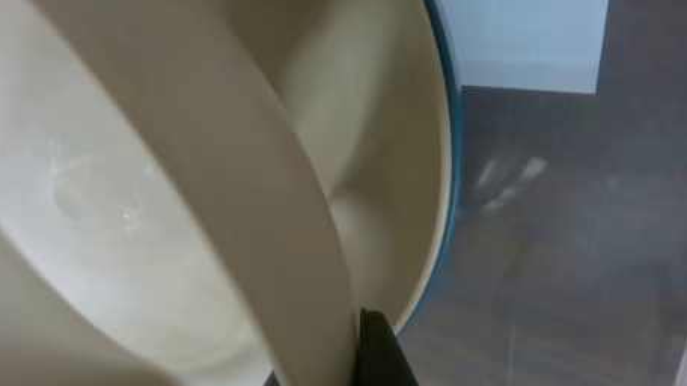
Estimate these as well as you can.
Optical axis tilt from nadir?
About 37 deg

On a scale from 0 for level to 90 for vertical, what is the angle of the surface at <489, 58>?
About 1 deg

